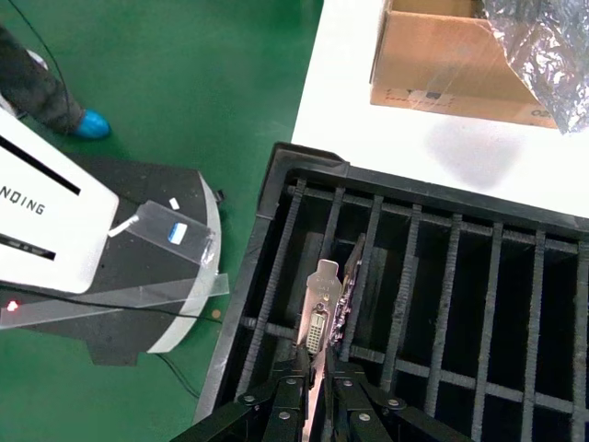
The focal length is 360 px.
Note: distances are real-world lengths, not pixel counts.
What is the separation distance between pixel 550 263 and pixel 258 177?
1.02 metres

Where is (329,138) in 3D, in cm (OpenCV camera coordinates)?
(4.8, -12.5, 53.2)

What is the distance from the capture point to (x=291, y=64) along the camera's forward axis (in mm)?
1433

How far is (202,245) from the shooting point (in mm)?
942

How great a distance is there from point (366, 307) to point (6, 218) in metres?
0.66

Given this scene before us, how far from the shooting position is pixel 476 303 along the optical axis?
344 millimetres

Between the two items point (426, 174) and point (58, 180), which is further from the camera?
point (58, 180)

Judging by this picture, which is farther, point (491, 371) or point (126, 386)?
point (126, 386)

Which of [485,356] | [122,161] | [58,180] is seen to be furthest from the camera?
[122,161]

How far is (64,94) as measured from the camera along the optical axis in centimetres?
125.9

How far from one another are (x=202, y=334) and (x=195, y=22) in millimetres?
1282

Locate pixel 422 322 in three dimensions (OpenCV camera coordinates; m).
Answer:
(0.134, 0.105, 0.381)

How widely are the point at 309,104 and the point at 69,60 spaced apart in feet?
4.79

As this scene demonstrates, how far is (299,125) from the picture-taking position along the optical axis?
53.9cm

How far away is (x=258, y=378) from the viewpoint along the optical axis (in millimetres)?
355

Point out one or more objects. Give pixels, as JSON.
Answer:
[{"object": "graphics card", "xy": [332, 299]}]

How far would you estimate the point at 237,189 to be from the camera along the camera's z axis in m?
1.27

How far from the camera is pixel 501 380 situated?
335mm
